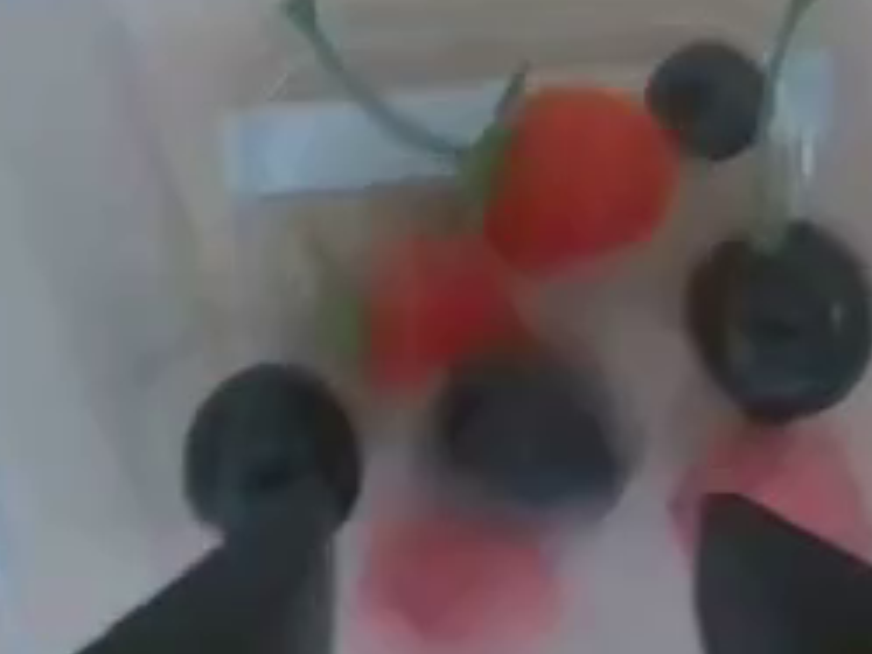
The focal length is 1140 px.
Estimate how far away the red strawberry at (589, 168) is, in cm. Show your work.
Actual size ≈ 2.4 cm
Opposite edges: (543, 272), (621, 96)
Size in pixels = √((621 - 543)² + (272 - 96)²) = 193 px
Depth = focal length · actual size / size in pixels = 1140 · 2.4 / 193 = 14.2 cm
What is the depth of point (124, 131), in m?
0.16
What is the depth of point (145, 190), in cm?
16.5
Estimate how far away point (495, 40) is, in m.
0.15
